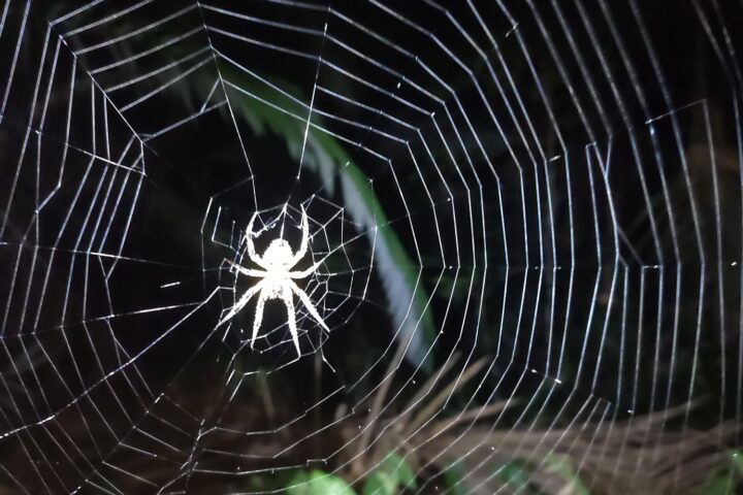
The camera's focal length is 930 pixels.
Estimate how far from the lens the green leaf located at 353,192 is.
The depth is 62.9 centimetres.

